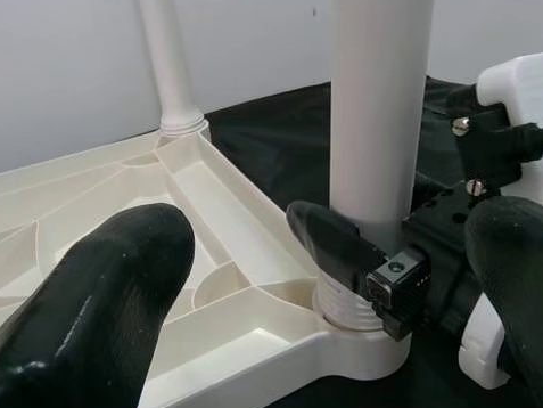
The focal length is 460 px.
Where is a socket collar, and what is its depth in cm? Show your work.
Pixel: (352, 307)
Endpoints: (315, 289), (377, 331)
Apparent size = √((377 − 315)² + (331 − 289)²) = 75 px
Physical size ≈ 3.7 cm
Distance from the camera = focal length × physical size ÷ apparent size = 460 × 3.7 ÷ 75 = 22.7 cm
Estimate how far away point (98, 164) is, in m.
0.455
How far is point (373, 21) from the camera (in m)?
0.164
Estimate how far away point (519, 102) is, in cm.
14.9
